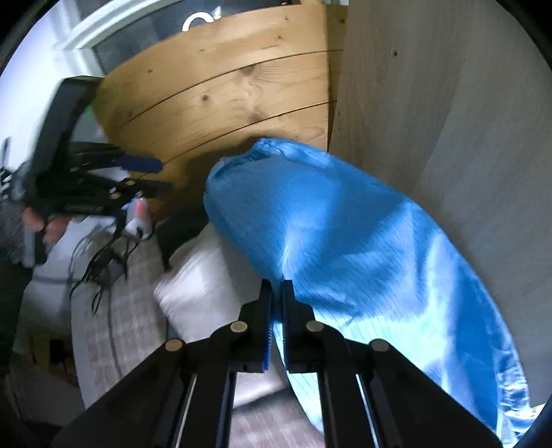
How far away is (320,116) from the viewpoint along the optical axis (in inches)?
13.07

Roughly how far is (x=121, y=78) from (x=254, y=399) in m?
0.428

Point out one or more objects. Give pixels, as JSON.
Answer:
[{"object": "shiny blue garment", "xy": [345, 234]}]

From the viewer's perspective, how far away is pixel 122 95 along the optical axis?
198 millimetres

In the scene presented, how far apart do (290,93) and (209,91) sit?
0.417 feet

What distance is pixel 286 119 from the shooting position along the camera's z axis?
1.041 feet

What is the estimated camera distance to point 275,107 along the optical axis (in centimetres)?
29.8

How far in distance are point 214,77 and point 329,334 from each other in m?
0.324

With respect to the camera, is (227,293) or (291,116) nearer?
(227,293)

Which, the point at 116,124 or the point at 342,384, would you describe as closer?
the point at 342,384

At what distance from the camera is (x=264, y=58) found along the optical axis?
240 mm

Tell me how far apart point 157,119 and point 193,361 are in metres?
0.309

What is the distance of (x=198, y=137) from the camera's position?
288 millimetres

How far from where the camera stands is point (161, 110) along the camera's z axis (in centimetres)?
23.8

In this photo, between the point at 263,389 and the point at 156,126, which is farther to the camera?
the point at 156,126

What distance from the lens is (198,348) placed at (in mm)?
67

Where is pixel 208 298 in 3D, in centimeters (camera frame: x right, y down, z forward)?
(-6.4, 6.9, 19.3)

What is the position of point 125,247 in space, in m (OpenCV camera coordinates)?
(-0.283, 0.036, 0.331)
